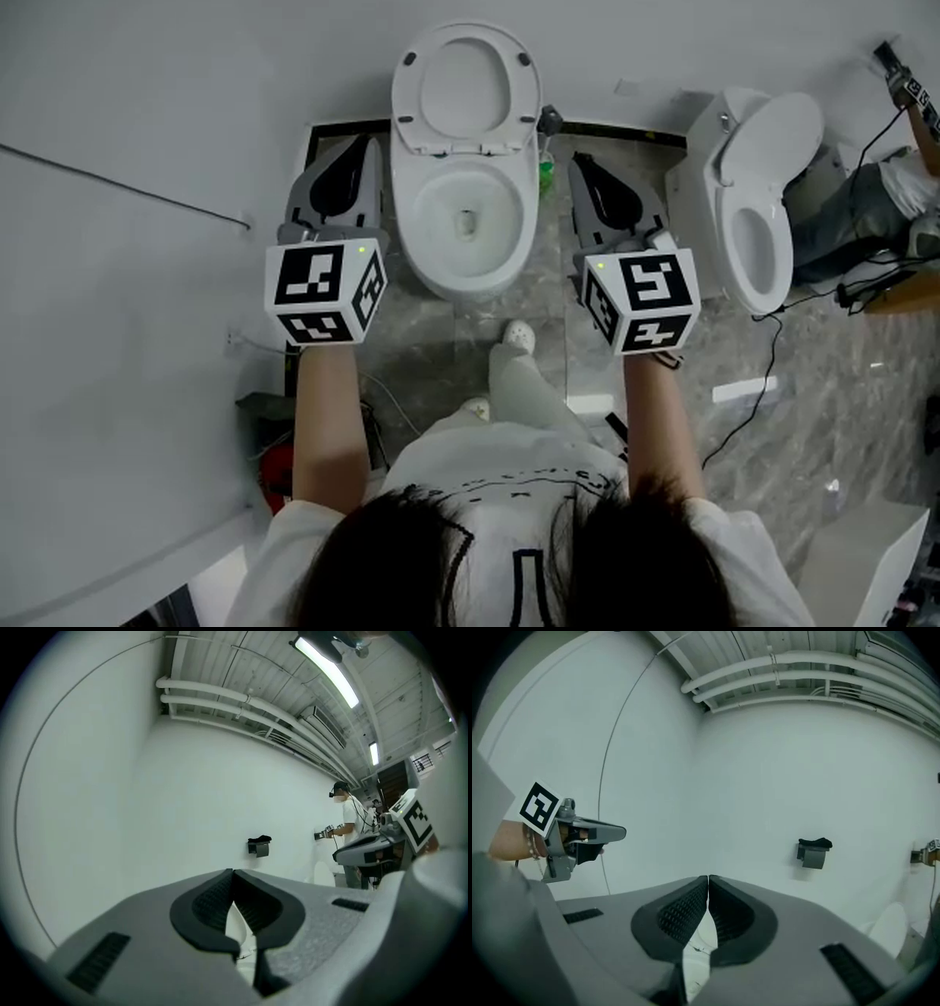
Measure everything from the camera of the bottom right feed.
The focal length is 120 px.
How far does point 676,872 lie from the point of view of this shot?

About 44.2 in.

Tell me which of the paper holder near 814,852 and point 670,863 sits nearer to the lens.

The paper holder near 814,852.

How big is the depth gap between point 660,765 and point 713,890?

About 32.5 in.

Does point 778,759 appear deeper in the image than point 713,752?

Nope.

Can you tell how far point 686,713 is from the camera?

About 43.0 in.

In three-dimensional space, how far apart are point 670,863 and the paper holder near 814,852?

About 45.8 in.

